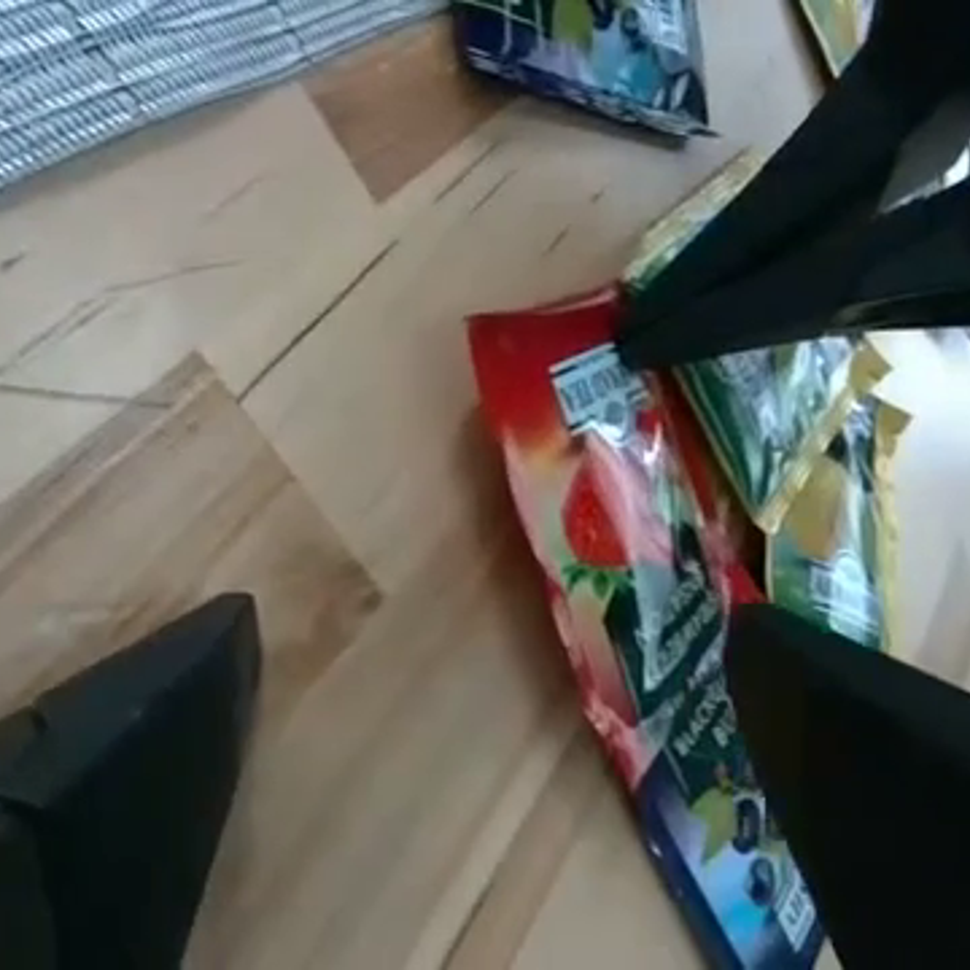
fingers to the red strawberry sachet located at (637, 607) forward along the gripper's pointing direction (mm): 40
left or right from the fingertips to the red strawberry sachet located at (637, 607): right
